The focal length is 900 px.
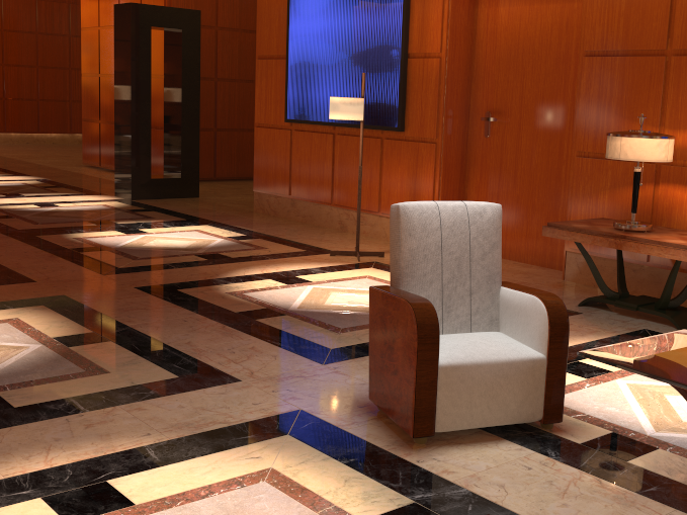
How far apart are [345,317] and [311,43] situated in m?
4.75

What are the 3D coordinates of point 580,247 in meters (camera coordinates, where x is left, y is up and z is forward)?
(-1.69, 0.07, 6.32)

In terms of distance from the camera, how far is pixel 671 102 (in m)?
6.47

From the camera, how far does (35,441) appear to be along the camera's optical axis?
3704 millimetres

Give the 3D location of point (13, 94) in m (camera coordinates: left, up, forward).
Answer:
(7.90, 3.92, 22.05)

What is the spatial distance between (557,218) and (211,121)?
8023 mm

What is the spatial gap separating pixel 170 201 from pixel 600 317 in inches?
278

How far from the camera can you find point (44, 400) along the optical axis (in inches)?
165

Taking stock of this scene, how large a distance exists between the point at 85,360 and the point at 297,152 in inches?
227

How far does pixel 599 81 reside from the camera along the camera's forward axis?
695cm

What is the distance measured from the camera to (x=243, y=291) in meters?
6.59

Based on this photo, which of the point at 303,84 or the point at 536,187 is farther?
the point at 303,84

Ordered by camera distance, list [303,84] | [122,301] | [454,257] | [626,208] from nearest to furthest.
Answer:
[454,257], [122,301], [626,208], [303,84]

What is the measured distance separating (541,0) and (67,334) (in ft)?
16.3

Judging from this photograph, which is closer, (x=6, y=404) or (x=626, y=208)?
(x=6, y=404)

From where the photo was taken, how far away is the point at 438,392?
3.71 m

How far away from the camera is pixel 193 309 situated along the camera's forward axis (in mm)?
6019

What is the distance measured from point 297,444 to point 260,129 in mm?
7490

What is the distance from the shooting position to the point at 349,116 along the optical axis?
25.3ft

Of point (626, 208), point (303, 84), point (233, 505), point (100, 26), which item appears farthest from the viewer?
point (100, 26)

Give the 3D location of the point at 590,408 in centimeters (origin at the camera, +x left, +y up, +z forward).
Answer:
(-119, -73, 426)

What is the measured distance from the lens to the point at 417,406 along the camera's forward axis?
3.68m

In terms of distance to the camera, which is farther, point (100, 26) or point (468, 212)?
point (100, 26)
